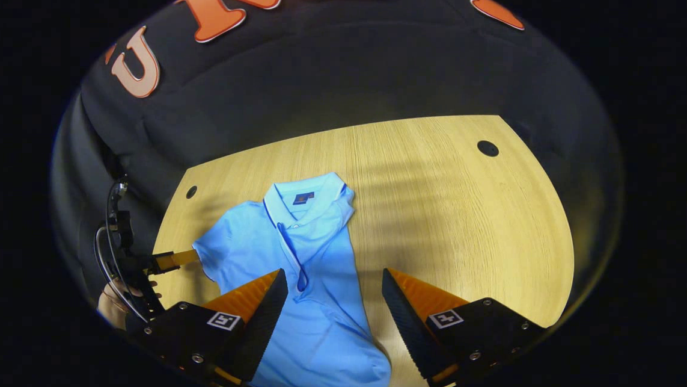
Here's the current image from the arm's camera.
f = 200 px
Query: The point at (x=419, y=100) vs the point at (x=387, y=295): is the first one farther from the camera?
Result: yes
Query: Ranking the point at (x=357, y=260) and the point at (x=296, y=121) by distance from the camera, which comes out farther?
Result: point at (x=296, y=121)
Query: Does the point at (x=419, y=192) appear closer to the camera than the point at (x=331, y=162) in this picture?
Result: yes
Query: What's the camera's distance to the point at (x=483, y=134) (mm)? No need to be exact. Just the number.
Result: 380
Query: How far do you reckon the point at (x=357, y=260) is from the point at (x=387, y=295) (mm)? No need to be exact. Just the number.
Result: 154
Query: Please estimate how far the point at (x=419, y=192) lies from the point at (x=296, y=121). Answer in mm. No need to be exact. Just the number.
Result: 371
